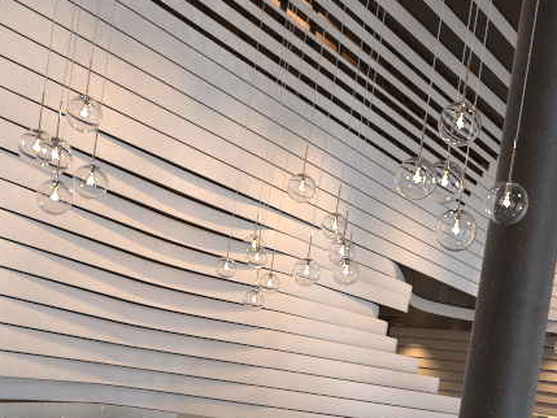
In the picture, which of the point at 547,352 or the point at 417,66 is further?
the point at 547,352

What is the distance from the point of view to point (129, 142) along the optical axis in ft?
28.4

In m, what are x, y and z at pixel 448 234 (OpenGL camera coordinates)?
(0.67, -0.10, -4.59)

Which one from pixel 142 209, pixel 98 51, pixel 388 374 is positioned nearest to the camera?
pixel 98 51

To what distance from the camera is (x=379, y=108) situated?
12506 millimetres

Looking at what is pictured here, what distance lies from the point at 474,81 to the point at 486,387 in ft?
30.6

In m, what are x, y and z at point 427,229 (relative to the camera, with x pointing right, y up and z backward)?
(1.80, -0.24, -13.98)

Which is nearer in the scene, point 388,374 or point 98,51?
point 98,51

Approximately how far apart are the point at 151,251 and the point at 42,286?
1.46 m

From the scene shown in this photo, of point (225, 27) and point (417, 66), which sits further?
point (417, 66)

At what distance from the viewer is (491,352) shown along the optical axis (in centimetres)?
572

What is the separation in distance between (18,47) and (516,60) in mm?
3235

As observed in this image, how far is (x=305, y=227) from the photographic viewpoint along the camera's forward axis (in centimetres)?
1124

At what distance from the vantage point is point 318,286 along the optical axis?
37.7 feet

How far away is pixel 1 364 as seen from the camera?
779 centimetres

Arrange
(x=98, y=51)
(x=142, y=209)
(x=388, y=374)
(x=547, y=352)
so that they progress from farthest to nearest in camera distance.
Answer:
(x=547, y=352)
(x=388, y=374)
(x=142, y=209)
(x=98, y=51)

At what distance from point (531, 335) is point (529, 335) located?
2 cm

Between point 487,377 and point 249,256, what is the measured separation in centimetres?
357

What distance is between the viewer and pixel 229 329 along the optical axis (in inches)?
415

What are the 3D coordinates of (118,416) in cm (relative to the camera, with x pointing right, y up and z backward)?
(-143, -183, -1014)

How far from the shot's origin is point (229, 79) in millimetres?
9821

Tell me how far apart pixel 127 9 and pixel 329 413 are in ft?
14.4

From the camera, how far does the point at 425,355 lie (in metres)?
21.1
